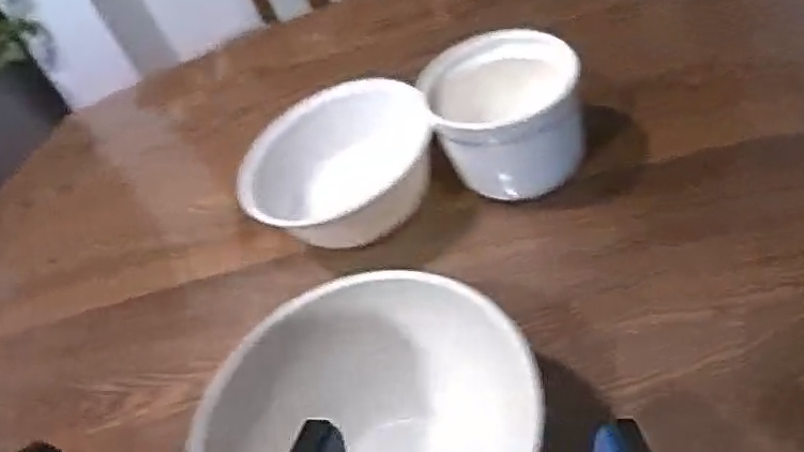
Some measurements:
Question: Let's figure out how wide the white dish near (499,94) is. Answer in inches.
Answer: About 2.8 inches

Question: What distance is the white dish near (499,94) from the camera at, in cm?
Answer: About 35.1 centimeters

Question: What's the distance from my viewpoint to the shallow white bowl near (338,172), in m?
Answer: About 0.403 meters

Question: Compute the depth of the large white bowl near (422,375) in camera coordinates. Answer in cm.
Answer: About 27.5 centimeters

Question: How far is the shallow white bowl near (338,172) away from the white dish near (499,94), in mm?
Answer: About 116 millimeters

